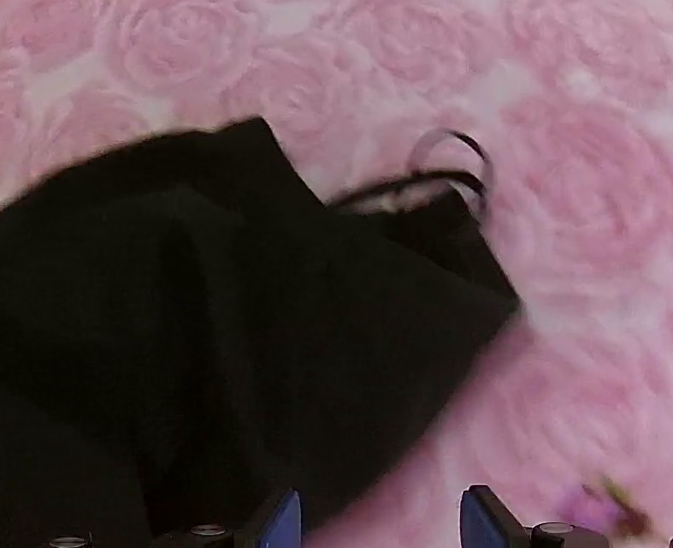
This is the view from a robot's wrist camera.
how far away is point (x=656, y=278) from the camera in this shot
Depth: 0.312 m.

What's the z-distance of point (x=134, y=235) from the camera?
Point (x=134, y=235) sits about 0.277 m away.

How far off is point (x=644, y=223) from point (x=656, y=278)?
Best guess: 0.035 m.

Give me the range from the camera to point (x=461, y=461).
The camera is 0.299 m from point (x=461, y=461).

